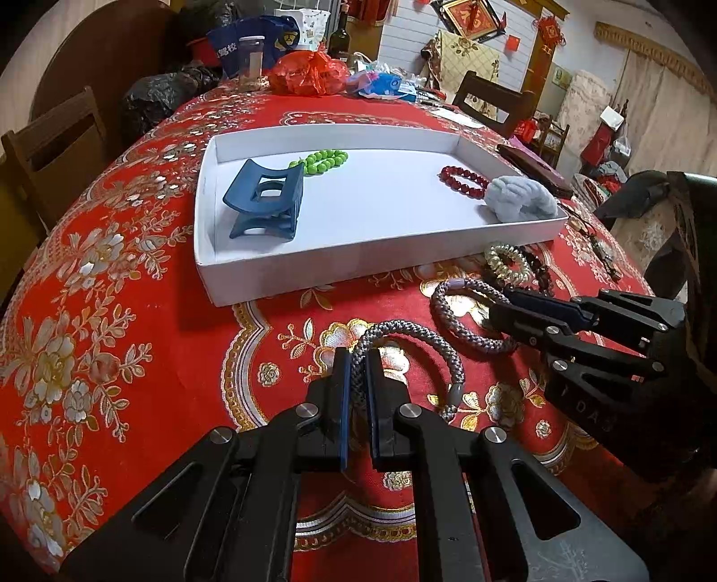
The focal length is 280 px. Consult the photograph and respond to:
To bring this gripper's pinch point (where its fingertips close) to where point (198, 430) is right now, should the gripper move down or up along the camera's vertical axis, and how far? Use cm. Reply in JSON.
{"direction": "down", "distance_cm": 2.6}

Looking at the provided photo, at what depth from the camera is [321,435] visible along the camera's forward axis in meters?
0.071

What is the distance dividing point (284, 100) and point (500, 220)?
528mm

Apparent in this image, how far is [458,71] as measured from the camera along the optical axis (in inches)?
78.24

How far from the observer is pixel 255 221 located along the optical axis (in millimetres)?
170

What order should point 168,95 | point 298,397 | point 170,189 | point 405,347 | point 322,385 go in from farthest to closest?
point 168,95 → point 170,189 → point 405,347 → point 298,397 → point 322,385

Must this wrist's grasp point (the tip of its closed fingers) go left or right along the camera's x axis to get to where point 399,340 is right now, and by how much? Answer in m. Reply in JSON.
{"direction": "right", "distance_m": 0.024}

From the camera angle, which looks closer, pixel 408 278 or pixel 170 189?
pixel 408 278

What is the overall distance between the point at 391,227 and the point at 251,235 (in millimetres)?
103

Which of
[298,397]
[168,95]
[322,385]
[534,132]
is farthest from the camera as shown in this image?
[534,132]

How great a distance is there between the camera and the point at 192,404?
0.344ft

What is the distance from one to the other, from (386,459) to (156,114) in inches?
35.77

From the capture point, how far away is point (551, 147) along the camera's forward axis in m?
2.319

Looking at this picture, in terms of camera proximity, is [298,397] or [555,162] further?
[555,162]

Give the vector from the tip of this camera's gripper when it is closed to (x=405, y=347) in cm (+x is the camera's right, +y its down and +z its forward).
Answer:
(2.7, -0.6, 1.1)

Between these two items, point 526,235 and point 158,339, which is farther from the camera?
point 526,235

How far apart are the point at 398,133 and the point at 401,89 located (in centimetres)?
55.2

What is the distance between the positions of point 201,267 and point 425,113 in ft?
2.233

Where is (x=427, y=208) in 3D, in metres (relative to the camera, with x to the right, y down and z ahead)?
(0.065, -0.076, 0.231)

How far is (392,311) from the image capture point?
0.156 meters

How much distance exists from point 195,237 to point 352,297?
3.72 inches

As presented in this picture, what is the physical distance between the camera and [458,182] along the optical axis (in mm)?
264

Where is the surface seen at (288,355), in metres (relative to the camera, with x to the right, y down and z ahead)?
(-0.032, 0.030, 0.130)

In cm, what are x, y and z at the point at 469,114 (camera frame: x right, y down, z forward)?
(43.2, -67.3, 81.3)

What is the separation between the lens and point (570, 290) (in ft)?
0.649

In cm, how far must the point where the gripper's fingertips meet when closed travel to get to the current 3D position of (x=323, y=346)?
1.8

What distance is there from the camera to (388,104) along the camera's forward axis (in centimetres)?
56.5
